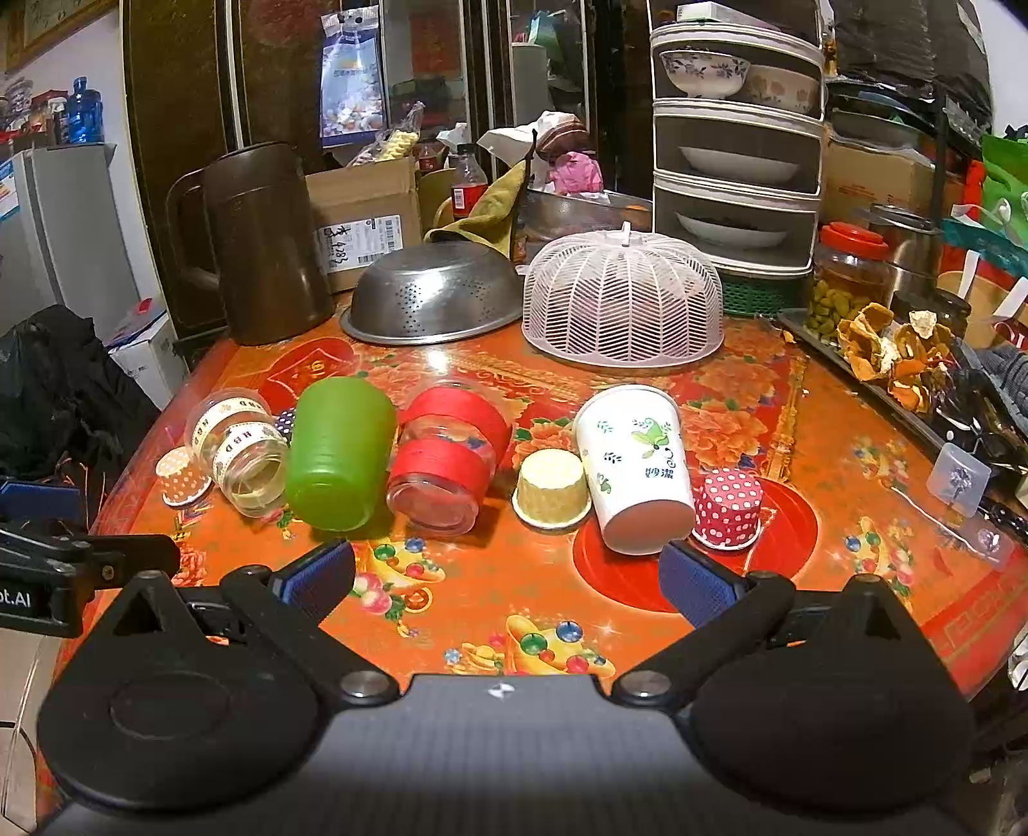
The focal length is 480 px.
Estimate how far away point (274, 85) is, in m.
0.826
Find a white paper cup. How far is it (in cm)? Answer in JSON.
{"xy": [626, 427], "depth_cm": 25.8}
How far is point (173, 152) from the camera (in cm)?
83.2
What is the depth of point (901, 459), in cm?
30.4
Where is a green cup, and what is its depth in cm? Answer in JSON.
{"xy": [344, 425], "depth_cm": 27.9}
